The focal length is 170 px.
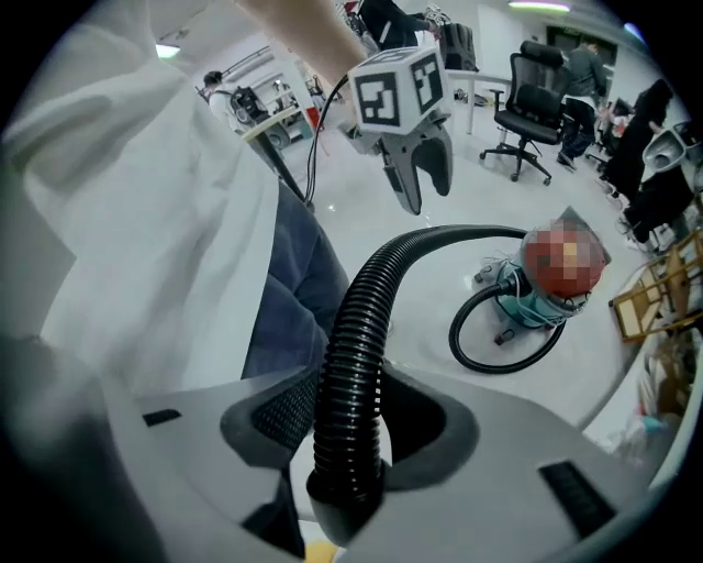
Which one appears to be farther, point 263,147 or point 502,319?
point 263,147

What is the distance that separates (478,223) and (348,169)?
128.7 centimetres

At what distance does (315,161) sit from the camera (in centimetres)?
183.4

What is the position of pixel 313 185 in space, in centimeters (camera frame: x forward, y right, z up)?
(151.7, -37.5, 101.2)

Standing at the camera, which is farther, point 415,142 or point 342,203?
point 342,203

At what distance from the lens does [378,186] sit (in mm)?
1216

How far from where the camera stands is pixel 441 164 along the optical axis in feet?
0.624

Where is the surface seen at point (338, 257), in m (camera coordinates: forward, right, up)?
(1.007, -0.072, 0.166)

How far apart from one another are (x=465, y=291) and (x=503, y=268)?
0.675ft

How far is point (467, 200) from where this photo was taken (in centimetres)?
92.0

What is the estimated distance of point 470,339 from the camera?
2.002 feet

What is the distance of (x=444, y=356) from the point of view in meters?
0.616

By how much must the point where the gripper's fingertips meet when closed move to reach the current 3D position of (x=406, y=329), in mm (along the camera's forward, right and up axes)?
(607, 261, -147)

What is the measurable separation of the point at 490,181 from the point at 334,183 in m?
1.336

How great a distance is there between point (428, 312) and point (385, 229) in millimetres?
578

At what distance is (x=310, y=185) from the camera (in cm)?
153.9

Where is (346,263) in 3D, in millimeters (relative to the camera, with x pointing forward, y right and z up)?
(972, -24, 127)

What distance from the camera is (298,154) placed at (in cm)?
216.8

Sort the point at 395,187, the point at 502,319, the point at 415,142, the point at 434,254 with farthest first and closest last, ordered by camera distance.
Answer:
the point at 434,254 > the point at 502,319 > the point at 395,187 > the point at 415,142

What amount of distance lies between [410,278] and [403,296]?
0.102m

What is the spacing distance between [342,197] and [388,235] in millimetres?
605

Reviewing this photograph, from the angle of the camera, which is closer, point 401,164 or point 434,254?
point 401,164

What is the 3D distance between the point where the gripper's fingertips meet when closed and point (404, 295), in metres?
0.728

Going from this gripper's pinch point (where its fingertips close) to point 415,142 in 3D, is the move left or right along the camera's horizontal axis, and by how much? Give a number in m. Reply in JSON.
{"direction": "right", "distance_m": 0.083}

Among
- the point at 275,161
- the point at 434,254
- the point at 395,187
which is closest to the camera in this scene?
the point at 395,187

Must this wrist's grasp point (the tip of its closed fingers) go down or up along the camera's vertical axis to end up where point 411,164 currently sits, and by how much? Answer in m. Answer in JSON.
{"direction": "up", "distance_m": 0.200}

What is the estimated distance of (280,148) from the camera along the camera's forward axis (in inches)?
106.87
